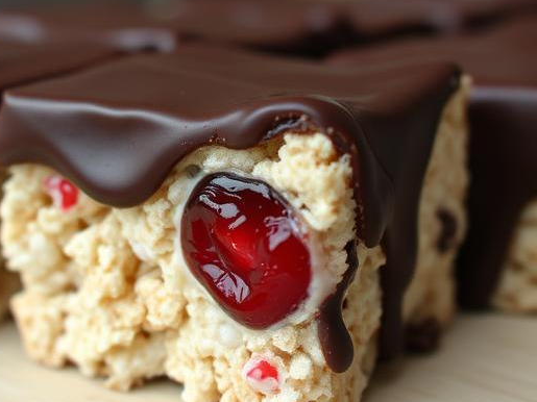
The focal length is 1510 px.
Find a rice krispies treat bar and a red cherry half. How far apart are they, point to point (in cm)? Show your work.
Rice krispies treat bar: at (172, 317), depth ≈ 19.8 cm
Red cherry half: at (245, 248), depth ≈ 18.8 cm
Gap in the image plane ≈ 1.3 cm
Depth gap = 19.8 - 18.8 = 1.0 cm
Straight-line distance = √(gap in the image plane² + depth gap²) = √(1.3² + 1.0²) = 1.6 cm
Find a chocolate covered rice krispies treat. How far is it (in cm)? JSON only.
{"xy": [236, 224], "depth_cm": 18.8}
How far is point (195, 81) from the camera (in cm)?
20.4
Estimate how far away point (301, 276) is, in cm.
18.6
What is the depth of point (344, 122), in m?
0.182
